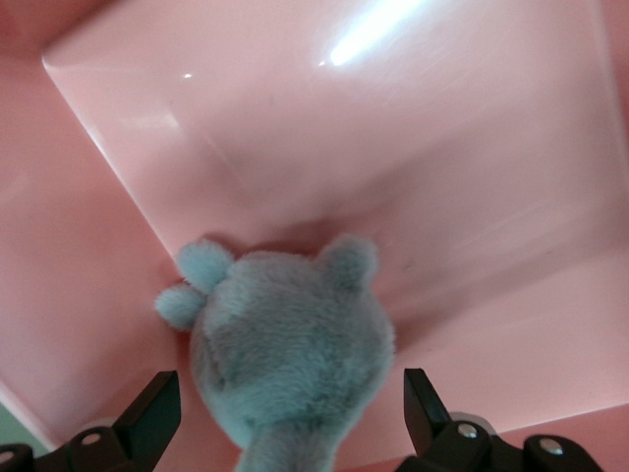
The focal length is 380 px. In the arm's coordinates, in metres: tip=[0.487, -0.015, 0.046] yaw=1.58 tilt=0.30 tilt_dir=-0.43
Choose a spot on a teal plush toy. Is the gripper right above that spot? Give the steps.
Teal plush toy: at (291, 346)
Going straight down, the gripper lands at: (291, 376)
Gap right in the image ≈ 0.003 m
Gap up in the image ≈ 0.025 m
Image right, in the arm's axes = (cos(yaw), sin(yaw)) = (cos(1.58), sin(1.58)) = (-0.009, 1.000)
Image up, in the arm's axes = (-sin(yaw), cos(yaw)) = (-1.000, -0.009)
Move = gap right × image right + gap up × image up = 0.003 × (-0.009, 1.000) + 0.025 × (-1.000, -0.009) = (-0.025, 0.003) m
Goal = tip + move = (0.487, -0.015) + (-0.025, 0.003) = (0.462, -0.012) m
Distance to move = √((-0.025)² + 0.003²) = 0.025 m
Lined up (within 0.02 m)? 0.025 ≥ 0.02, so no
